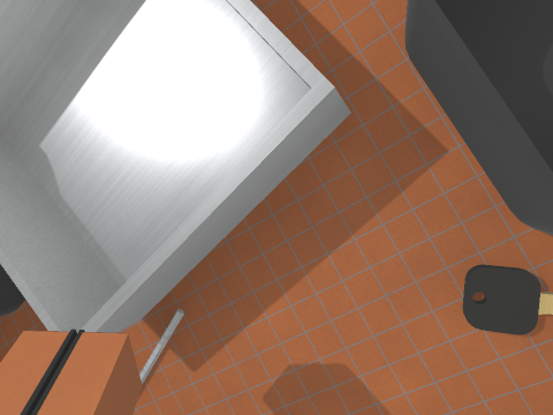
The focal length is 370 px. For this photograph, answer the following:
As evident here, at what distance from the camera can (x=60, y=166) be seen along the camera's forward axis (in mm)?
163

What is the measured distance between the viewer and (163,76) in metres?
0.144

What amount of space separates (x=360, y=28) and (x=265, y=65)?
34 millimetres

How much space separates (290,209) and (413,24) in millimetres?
69

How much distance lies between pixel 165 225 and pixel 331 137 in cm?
7.3

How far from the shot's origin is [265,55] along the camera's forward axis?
13.1cm

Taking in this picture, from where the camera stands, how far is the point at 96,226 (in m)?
0.159

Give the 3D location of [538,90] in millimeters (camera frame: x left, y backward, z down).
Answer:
(-76, -107, -34)

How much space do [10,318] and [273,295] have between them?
137 mm

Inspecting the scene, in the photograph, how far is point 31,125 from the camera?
166mm

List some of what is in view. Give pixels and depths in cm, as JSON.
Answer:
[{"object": "key", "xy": [525, 301], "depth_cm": 11.2}, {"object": "tray", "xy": [114, 140], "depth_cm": 15.3}]

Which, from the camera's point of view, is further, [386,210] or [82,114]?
[82,114]

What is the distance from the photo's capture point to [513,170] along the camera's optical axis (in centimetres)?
8.8

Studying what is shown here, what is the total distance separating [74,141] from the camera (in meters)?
0.159

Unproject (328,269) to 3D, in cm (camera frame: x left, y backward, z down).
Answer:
(-1.9, -13.3, 2.2)

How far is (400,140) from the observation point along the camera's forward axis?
0.123 m

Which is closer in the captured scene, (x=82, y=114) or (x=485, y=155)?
(x=485, y=155)
